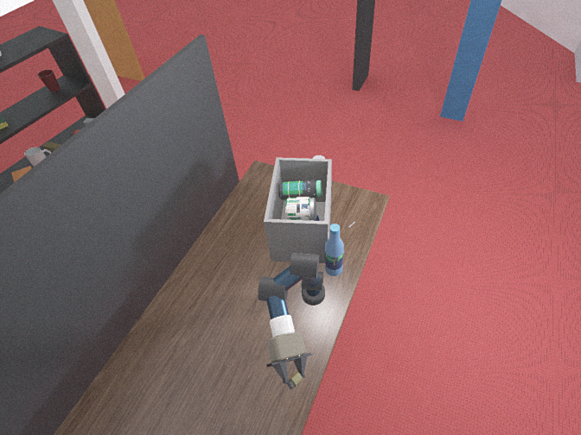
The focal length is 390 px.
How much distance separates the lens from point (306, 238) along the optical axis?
127.3cm

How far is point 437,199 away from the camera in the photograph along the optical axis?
2.42 meters

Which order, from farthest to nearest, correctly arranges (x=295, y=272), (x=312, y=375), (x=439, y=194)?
(x=439, y=194), (x=312, y=375), (x=295, y=272)

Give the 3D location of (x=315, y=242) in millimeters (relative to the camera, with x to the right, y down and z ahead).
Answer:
(83, 84, 1287)

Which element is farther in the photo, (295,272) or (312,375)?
(312,375)

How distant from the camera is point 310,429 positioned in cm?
164.7

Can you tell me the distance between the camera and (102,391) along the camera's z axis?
3.790ft

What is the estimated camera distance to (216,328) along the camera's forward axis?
49.19 inches

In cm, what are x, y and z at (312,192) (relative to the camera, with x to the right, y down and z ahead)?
(7.7, -8.7, 133.6)

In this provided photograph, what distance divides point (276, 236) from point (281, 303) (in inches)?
14.90

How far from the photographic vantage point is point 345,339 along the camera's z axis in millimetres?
1883

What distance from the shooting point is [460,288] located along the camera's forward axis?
2006mm

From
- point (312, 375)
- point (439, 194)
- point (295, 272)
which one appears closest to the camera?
point (295, 272)

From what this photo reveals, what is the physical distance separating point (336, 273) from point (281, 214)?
0.34 meters

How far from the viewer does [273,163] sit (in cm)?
273.5

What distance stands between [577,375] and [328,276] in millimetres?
1331

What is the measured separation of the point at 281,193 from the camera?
135.6 cm

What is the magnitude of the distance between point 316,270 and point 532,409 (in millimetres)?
1397

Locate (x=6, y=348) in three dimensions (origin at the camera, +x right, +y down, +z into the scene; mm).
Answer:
(-698, 324, 1033)

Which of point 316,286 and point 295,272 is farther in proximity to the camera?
point 316,286

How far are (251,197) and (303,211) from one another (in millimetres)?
365

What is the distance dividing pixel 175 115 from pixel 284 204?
19.97 inches
